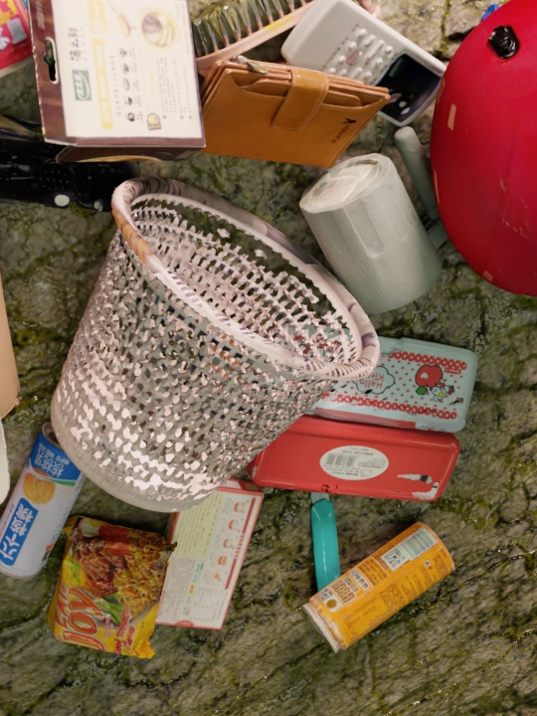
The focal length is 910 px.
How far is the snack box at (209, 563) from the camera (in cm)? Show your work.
Opposite edges: (228, 480), (181, 626)
Real size ≈ 14.6 cm
Size in the image = √((228 − 181)² + (626 − 480)²) = 153 px
Depth = focal length × real size / size in the image = 910 × 14.6 / 153 = 86.8 cm
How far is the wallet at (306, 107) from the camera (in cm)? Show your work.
Opposite edges: (205, 80), (387, 103)
Real size ≈ 13.7 cm
Size in the image = √((387 − 205)² + (103 − 80)²) = 183 px
Depth = focal length × real size / size in the image = 910 × 13.7 / 183 = 68.1 cm
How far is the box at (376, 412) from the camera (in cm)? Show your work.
Opposite edges: (248, 466), (455, 465)
Real size ≈ 19.0 cm
Size in the image = √((455 − 248)² + (466 − 465)²) = 207 px
Depth = focal length × real size / size in the image = 910 × 19.0 / 207 = 83.5 cm
